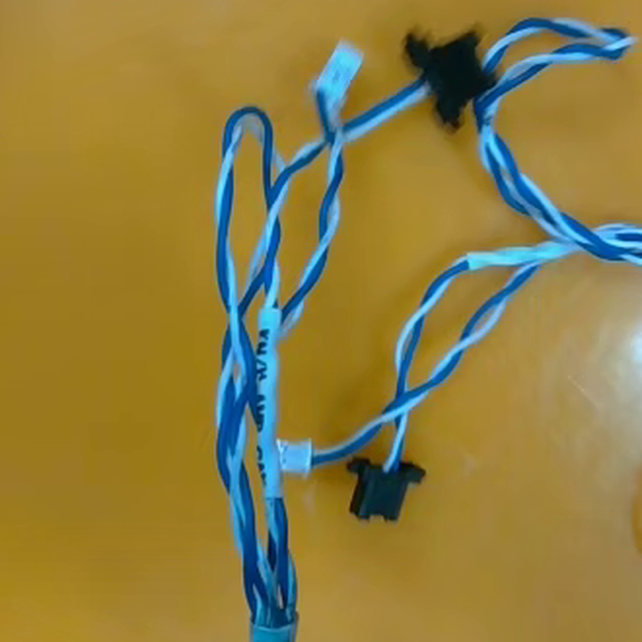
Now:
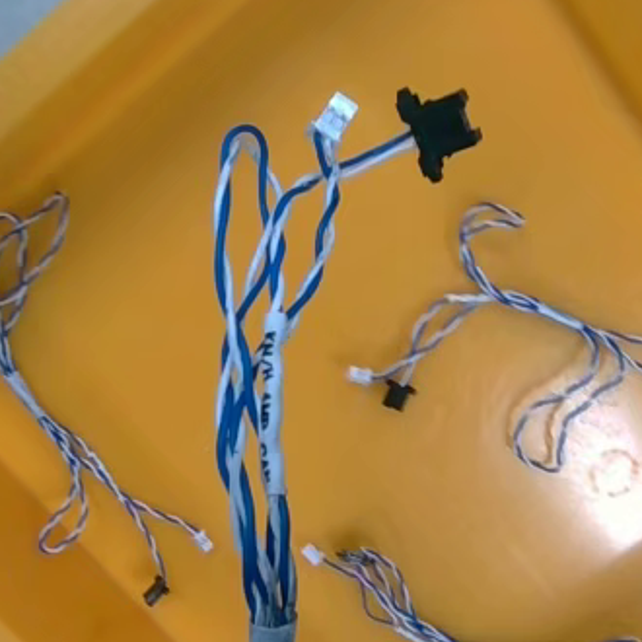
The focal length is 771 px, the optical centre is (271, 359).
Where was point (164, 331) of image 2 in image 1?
out of view
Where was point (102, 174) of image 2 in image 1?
out of view
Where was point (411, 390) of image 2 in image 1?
[411, 471]
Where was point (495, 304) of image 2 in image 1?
[580, 260]
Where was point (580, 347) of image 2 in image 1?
out of view
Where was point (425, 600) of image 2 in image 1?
out of view
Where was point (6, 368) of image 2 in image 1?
out of view
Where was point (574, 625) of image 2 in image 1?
out of view
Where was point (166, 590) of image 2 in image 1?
out of view
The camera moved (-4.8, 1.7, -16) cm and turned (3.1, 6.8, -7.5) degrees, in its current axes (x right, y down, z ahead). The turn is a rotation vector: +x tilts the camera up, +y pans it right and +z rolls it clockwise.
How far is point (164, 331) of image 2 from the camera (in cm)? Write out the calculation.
Same point in image 1: out of view, so can't triangulate
Depth by eye ≈ 28.8 cm
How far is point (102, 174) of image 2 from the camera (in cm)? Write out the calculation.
Same point in image 1: out of view, so can't triangulate
Depth by eye ≈ 27.5 cm
